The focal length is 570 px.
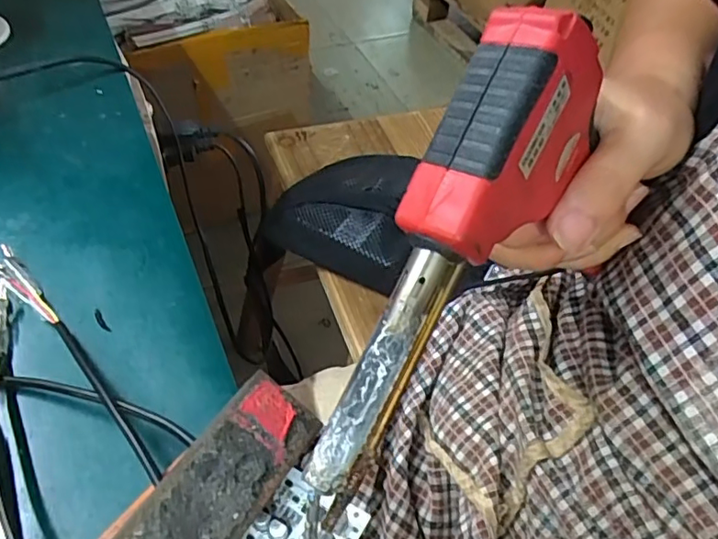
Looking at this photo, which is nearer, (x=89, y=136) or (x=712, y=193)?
(x=712, y=193)

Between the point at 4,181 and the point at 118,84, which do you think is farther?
the point at 118,84

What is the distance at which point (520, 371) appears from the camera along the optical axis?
1.005ft

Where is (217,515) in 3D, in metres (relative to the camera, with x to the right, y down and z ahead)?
(-0.047, 0.081, 0.185)

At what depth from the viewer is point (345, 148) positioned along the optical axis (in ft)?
2.370

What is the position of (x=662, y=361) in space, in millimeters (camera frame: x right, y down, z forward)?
(123, 38, 232)

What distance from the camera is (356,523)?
206 mm

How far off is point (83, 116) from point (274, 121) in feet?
2.625

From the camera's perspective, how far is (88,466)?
0.234 metres

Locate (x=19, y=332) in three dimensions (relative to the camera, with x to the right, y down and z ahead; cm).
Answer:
(-16.8, 3.1, 27.7)

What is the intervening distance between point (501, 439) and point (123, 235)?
0.765ft

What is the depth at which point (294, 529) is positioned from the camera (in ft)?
0.670

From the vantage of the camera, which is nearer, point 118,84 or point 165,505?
point 165,505

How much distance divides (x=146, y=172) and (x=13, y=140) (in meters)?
0.093

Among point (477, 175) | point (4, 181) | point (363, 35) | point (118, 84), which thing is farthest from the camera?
point (363, 35)

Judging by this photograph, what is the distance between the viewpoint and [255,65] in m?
1.075

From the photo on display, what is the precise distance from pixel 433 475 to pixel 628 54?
248 millimetres

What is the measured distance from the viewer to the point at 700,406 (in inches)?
8.61

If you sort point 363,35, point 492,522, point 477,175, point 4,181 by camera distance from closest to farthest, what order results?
point 477,175, point 492,522, point 4,181, point 363,35

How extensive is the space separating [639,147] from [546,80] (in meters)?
0.060

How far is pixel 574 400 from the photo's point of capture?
0.282 metres

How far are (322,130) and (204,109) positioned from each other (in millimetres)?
418

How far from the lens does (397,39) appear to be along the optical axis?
199.4cm
